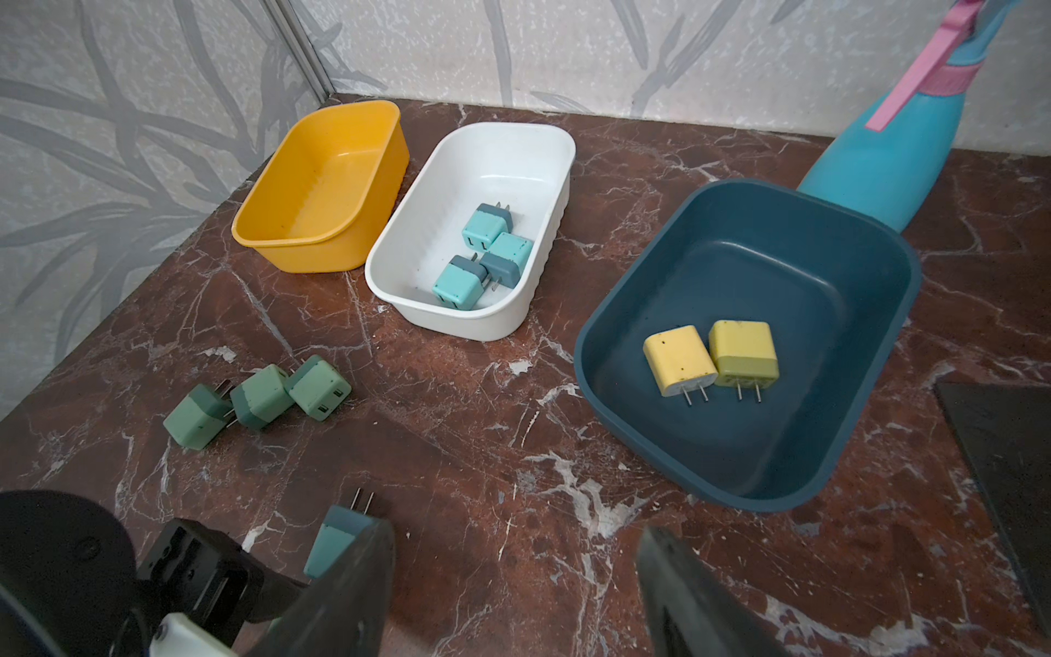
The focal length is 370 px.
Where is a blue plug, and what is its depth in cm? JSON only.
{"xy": [490, 222], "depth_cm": 40.5}
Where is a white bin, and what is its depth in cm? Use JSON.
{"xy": [494, 162], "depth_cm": 46.7}
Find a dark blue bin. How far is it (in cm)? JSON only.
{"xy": [764, 254], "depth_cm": 35.0}
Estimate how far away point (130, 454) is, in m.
0.371
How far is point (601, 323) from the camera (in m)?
0.289
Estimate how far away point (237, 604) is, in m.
0.191
